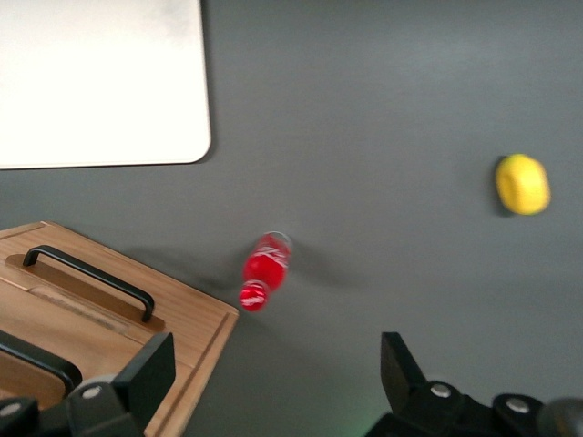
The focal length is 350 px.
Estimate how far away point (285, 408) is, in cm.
60.8
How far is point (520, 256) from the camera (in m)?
0.532
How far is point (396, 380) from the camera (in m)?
0.113
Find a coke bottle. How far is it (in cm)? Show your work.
Location: (266, 266)
Edges: (246, 262), (282, 280)
Size in the image = √((282 - 246)² + (280 - 262)²) = 40 px
Physical size ≈ 5.0 cm
Distance = focal length × physical size / size in the image = 350 × 5.0 / 40 = 43.8 cm
